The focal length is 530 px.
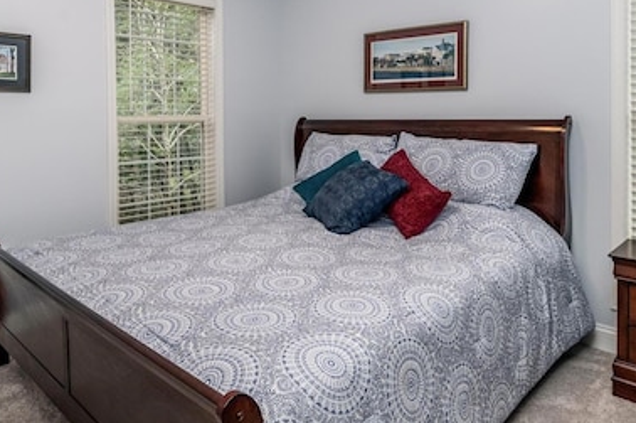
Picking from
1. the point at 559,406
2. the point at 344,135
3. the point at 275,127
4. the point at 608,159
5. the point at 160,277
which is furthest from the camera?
the point at 275,127

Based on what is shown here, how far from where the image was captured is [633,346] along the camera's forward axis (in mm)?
2405

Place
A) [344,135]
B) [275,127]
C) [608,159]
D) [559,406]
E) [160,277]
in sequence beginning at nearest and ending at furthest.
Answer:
[160,277]
[559,406]
[608,159]
[344,135]
[275,127]

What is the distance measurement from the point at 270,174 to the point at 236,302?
2.79m

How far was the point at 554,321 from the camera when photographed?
2.46 metres

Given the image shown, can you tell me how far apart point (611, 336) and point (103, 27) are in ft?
11.2

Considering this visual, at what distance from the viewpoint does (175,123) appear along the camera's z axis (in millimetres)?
3812

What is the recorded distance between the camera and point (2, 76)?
2862 mm

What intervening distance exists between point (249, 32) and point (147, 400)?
10.8ft

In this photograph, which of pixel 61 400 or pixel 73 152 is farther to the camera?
pixel 73 152

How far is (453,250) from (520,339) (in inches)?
16.7

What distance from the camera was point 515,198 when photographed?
2.77 meters

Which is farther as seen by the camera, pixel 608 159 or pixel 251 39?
pixel 251 39

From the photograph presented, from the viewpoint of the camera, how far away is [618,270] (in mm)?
2414

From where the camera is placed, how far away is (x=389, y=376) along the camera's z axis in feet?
4.82

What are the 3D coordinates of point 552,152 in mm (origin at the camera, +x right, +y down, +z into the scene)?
(1236, -318, 2842)

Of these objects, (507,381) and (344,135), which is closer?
(507,381)

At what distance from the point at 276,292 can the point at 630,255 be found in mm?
1647

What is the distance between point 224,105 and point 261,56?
556 mm

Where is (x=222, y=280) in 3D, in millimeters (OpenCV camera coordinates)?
(-337, 239, 1898)

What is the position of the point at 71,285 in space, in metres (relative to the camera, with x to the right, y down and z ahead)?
(-0.89, 0.26, 1.94)

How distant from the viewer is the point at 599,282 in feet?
9.50

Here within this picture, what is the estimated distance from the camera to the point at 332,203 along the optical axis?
2.77 metres
